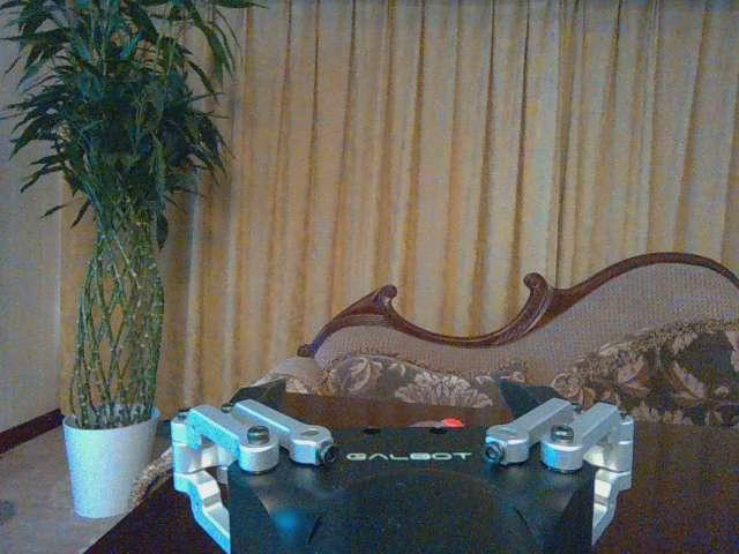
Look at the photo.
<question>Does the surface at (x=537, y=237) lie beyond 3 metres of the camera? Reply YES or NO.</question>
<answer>NO</answer>
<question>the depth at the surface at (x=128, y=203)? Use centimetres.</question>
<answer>169.6 centimetres from the camera.</answer>
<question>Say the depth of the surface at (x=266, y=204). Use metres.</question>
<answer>Estimated at 2.358 metres.</answer>
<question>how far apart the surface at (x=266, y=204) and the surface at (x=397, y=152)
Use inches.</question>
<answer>I'd say 28.6 inches.</answer>
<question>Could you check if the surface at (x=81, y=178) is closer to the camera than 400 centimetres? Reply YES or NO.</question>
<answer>YES</answer>
